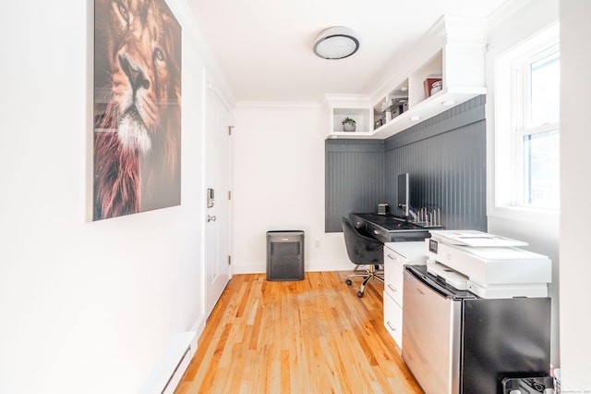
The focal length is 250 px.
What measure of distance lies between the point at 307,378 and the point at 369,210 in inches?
103

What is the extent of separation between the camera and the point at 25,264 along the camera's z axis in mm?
654

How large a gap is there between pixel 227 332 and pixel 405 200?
7.47ft

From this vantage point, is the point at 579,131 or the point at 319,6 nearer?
the point at 579,131

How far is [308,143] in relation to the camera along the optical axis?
3787 mm

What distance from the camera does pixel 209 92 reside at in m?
2.42

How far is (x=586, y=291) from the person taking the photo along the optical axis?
488 millimetres

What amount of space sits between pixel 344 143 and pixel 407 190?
4.34ft

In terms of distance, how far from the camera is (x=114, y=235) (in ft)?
3.40

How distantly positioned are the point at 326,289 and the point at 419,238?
1.29 m

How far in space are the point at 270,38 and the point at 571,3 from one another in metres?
1.97

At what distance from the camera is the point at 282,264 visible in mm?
3420

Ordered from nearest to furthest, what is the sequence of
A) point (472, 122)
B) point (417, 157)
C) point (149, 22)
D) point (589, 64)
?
point (589, 64) < point (149, 22) < point (472, 122) < point (417, 157)

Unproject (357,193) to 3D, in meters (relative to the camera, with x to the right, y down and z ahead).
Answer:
(0.94, -0.05, 3.84)

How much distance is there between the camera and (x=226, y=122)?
3229 millimetres

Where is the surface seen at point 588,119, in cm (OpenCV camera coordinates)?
(56, -15, 49)

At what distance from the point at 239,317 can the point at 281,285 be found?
0.91 m

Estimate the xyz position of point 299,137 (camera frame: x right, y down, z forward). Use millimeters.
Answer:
(62, -884, 3770)

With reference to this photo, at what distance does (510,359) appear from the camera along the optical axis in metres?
1.27

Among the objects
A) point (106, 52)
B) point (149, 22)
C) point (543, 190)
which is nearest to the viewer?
point (106, 52)

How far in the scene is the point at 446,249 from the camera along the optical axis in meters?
1.53

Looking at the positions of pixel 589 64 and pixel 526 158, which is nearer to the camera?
pixel 589 64

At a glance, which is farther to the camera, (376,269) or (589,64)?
(376,269)
